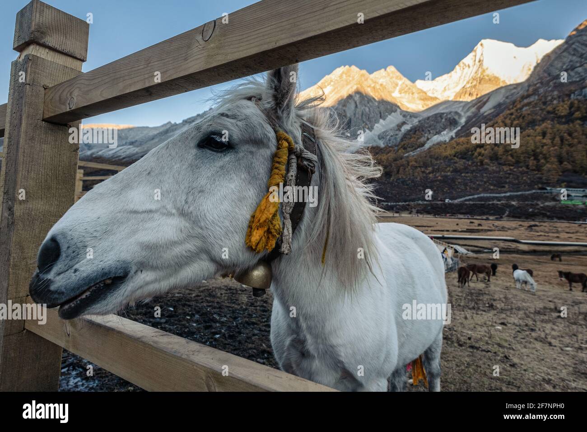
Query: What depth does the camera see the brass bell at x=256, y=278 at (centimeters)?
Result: 72.3 cm
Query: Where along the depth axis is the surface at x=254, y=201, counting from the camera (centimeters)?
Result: 70.2 cm
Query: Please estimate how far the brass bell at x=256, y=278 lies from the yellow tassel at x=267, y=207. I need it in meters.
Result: 0.163 m
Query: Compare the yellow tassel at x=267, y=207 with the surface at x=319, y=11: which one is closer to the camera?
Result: The surface at x=319, y=11
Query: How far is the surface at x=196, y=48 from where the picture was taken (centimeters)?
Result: 61.6 cm
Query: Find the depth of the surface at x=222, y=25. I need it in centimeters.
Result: 59.2 cm
